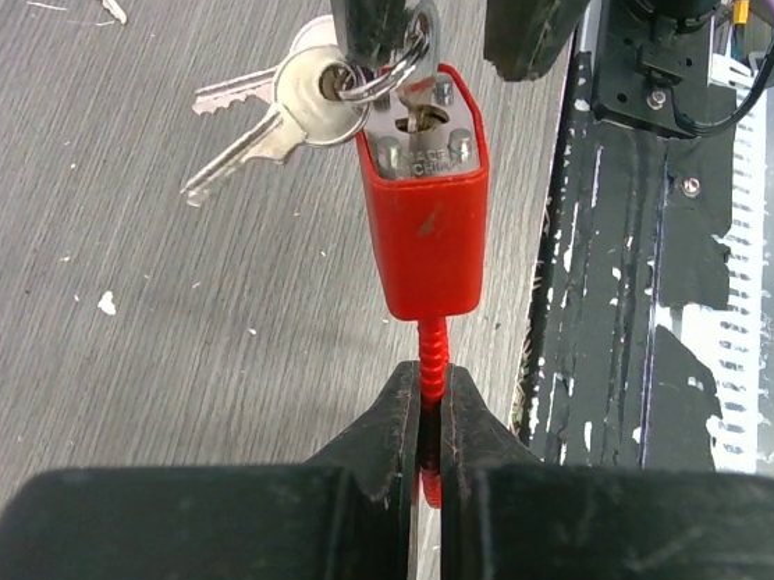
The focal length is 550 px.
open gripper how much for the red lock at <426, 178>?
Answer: Approx. 1.8 cm.
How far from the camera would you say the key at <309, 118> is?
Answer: Approx. 8.4 cm.
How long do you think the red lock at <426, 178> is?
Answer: Approx. 3.2 cm.
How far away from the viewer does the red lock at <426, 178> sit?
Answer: Approx. 7.5 cm.
